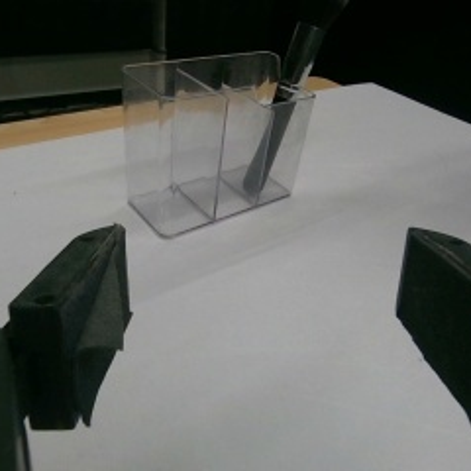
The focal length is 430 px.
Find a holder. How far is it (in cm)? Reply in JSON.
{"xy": [214, 136], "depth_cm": 27.1}
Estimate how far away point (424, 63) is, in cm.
88.7
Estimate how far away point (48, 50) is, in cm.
150.3
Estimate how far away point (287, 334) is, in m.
0.243
